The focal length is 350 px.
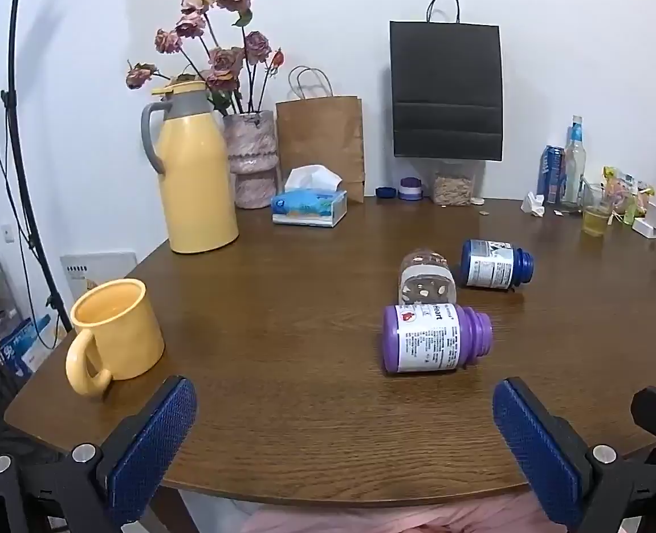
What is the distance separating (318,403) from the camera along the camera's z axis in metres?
0.295

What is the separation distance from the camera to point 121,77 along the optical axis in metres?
0.808

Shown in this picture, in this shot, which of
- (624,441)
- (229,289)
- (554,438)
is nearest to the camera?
(554,438)

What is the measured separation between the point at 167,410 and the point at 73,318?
12.08 inches

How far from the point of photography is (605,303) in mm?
393

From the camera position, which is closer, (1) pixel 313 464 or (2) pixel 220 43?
(1) pixel 313 464

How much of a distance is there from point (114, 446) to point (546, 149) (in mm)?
1034

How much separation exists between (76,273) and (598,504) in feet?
4.878

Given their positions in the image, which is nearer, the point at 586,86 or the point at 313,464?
the point at 313,464

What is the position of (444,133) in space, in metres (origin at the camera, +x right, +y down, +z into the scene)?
(0.254, -0.296, 0.711)

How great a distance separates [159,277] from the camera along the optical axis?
533 millimetres

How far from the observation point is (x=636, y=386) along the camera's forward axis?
9.79 inches

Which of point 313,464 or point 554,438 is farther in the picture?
point 313,464

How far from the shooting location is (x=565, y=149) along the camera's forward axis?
78.3 cm

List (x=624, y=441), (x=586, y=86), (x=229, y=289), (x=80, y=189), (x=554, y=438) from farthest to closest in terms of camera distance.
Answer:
(x=80, y=189) → (x=586, y=86) → (x=229, y=289) → (x=624, y=441) → (x=554, y=438)

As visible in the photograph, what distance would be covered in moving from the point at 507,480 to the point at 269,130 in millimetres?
809

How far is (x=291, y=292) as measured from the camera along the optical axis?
0.476 meters

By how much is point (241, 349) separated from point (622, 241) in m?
0.818

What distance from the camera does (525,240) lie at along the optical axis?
0.607 meters

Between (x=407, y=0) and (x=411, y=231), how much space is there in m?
0.594

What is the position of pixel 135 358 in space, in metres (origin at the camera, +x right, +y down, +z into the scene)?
(-0.202, 0.095, 0.321)

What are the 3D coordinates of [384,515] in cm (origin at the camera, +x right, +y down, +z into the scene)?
(5.9, 26.8, 30.8)

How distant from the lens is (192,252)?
616mm
